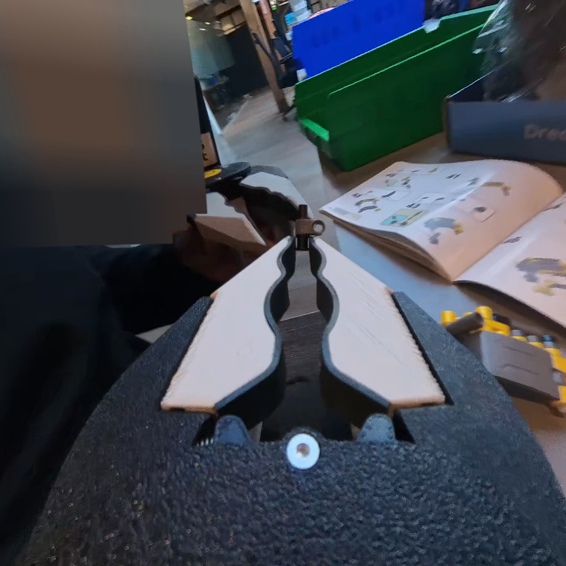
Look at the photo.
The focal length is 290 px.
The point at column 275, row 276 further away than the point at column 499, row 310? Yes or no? No
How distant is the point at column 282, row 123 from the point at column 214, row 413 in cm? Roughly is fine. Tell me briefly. Close to 460 cm.
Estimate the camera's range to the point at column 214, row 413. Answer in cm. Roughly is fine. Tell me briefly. About 7 cm.
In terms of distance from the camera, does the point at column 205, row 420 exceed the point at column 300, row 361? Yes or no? No
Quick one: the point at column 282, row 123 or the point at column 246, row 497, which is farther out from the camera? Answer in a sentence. The point at column 282, row 123, it's more distant.
